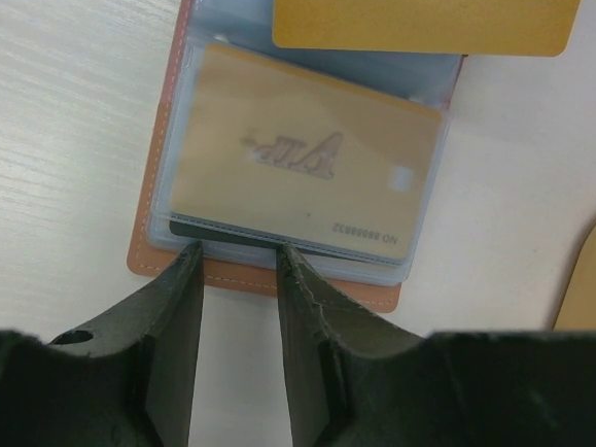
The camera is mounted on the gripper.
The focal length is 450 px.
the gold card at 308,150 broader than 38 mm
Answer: Yes
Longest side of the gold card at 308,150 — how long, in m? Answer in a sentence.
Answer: Measured end to end, the gold card at 308,150 is approximately 0.085 m.
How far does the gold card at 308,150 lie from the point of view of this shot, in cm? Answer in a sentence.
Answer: The gold card at 308,150 has a depth from the camera of 14.6 cm.
